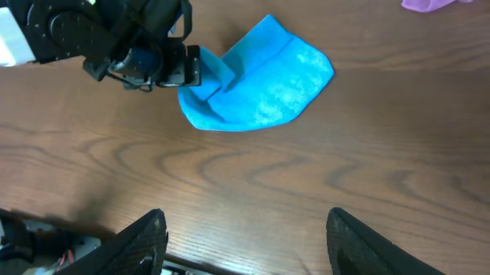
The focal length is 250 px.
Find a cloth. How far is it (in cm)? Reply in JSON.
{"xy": [271, 75], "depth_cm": 49.4}
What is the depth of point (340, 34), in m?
0.49
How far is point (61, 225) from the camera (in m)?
0.52
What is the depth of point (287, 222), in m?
0.40
